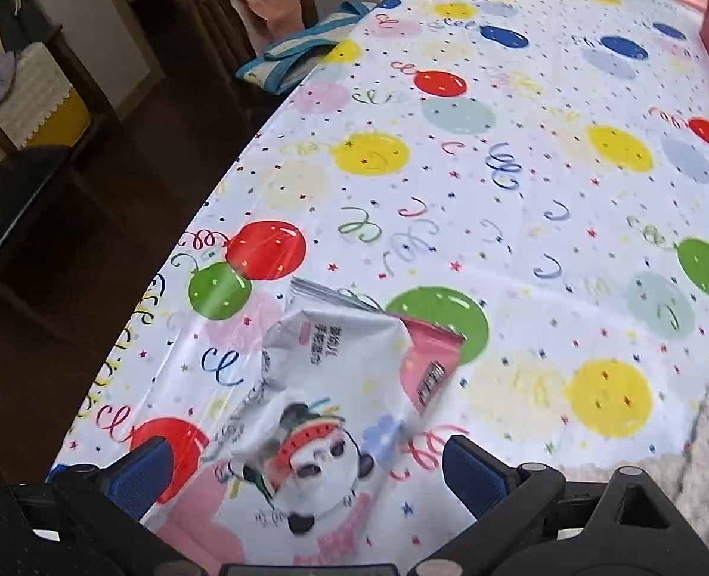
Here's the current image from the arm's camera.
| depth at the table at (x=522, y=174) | 25.6 centimetres |
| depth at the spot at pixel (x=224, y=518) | 14.4 centimetres |
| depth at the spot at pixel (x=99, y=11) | 134.7 centimetres |
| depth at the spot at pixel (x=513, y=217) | 24.0 centimetres |
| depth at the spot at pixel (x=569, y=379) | 19.0 centimetres |
